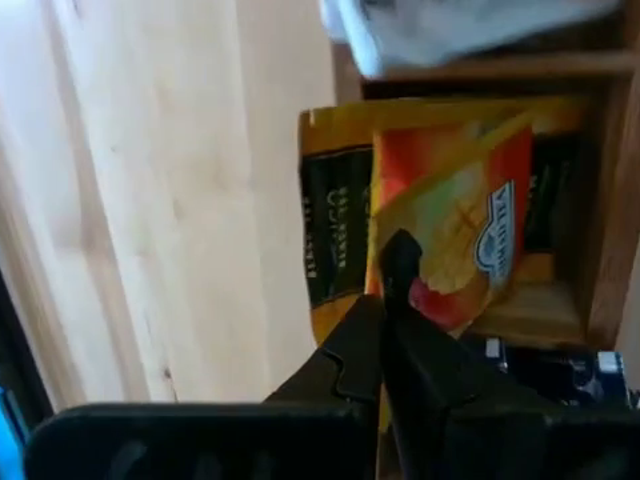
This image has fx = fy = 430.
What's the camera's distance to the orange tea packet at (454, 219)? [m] 0.108 m
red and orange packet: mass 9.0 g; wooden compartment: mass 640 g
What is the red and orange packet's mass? The red and orange packet's mass is 9.0 g.
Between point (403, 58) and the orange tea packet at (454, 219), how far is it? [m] 0.043 m
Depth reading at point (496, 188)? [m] 0.112 m
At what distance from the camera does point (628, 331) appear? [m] 0.155 m
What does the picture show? A dark gripper reaches for a red and orange packet in a wooden compartment, with a larger gold and black packet behind it and a pale wooden surface to the left.
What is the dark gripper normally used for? Grasping and holding objects.
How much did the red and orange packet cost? Can't tell from the photo.
